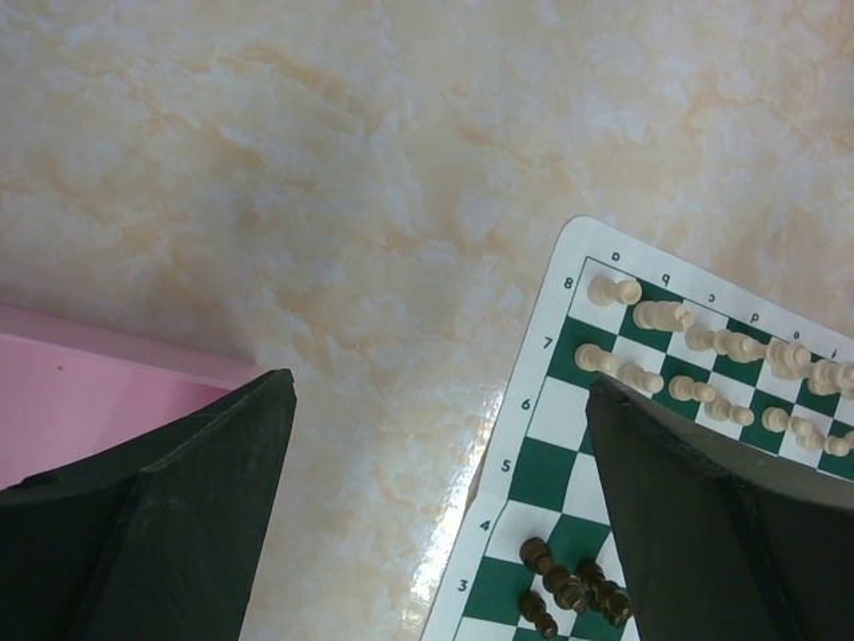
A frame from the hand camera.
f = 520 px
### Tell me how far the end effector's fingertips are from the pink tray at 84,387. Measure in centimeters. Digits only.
18.9

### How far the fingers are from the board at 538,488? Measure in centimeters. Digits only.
18.6

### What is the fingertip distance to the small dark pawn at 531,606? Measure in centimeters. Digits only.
21.8

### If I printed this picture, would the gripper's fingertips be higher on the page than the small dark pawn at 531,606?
yes

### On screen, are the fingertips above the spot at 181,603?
yes

